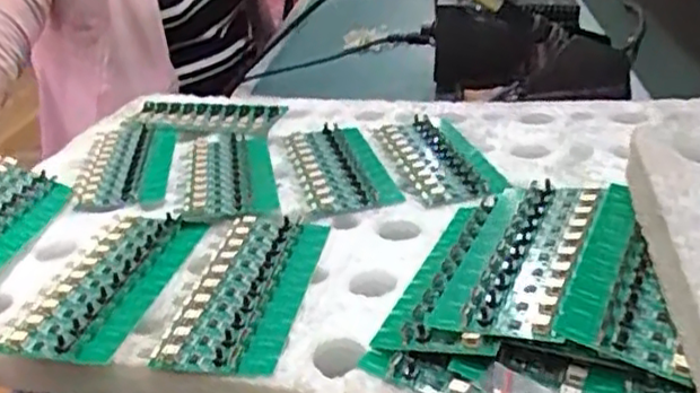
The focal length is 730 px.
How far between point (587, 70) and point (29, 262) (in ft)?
1.619

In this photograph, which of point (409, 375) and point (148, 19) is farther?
point (148, 19)

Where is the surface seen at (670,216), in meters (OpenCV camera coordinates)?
(0.141, 0.009, 0.321)

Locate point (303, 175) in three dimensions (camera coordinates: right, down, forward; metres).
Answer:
(-0.034, -0.015, 0.524)

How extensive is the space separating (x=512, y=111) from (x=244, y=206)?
0.824ft

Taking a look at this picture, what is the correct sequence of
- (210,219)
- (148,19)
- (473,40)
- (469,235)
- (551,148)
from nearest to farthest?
(469,235) < (210,219) < (551,148) < (473,40) < (148,19)

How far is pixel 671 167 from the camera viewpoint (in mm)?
353

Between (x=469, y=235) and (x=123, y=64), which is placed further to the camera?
(x=123, y=64)

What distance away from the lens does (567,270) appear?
343mm

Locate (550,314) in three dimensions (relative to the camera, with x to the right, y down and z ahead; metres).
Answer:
(0.087, 0.051, 0.316)

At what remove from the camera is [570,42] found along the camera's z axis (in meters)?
0.645

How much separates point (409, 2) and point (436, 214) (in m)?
0.807

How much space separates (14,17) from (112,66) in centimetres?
16.6

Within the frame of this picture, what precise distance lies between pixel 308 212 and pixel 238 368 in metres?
0.149

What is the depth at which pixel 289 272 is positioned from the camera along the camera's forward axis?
16.38 inches

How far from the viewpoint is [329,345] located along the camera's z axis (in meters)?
0.362

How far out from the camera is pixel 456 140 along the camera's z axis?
561 millimetres

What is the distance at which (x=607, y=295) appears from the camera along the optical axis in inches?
12.97

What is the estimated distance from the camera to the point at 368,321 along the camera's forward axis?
0.372 metres

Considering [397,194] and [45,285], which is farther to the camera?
[397,194]

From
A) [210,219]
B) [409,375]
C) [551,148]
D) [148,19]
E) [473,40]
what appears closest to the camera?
[409,375]

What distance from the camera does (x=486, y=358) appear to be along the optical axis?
1.049 feet

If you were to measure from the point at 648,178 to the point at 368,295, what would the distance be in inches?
6.01
